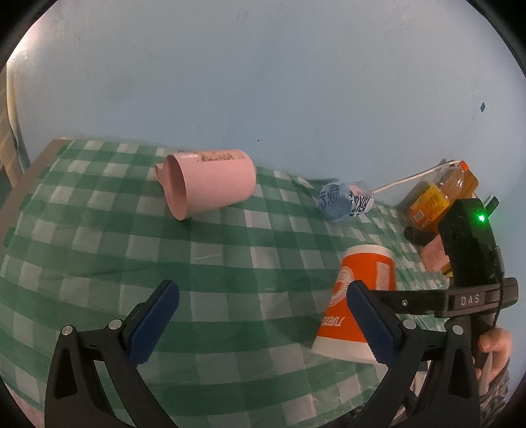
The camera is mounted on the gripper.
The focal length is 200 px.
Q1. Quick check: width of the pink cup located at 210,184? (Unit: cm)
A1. roughly 6.7 cm

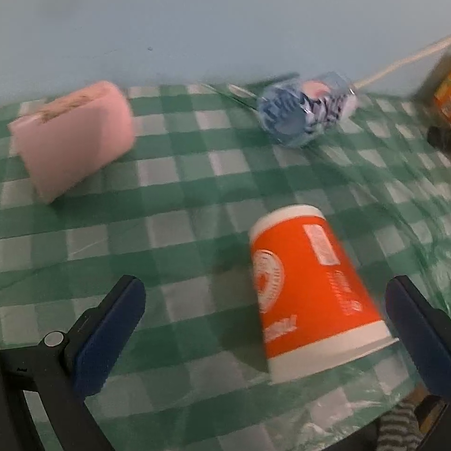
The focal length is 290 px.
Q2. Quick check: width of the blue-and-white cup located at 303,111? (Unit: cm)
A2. roughly 6.6 cm

